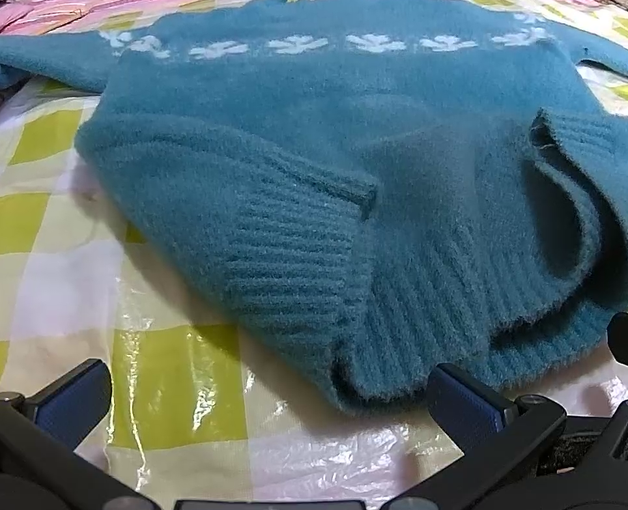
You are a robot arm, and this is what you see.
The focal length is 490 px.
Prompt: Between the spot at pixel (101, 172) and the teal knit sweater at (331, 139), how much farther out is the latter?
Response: 4.6 cm

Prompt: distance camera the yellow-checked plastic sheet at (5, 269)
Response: 22.0 cm

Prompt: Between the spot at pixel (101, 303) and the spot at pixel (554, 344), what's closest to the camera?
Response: The spot at pixel (554, 344)

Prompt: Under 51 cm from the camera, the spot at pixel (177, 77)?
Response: Yes

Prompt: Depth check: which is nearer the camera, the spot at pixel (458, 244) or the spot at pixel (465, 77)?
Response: The spot at pixel (458, 244)

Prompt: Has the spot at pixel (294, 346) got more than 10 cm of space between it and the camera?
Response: Yes

